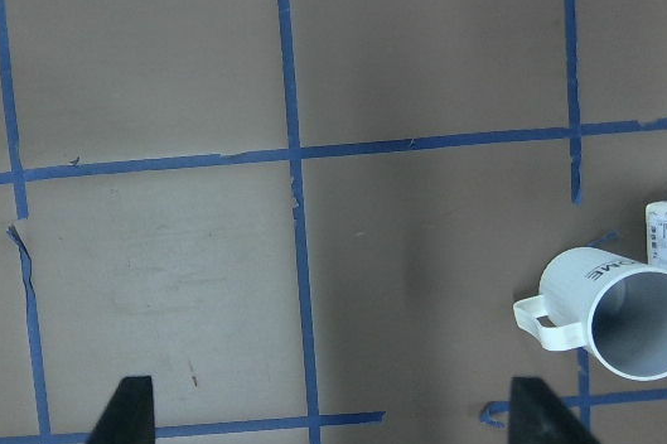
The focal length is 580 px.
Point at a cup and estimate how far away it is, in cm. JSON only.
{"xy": [613, 305], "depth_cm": 50.7}
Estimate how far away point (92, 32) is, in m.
0.496
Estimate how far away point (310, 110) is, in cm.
50.0
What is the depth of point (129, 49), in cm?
49.7
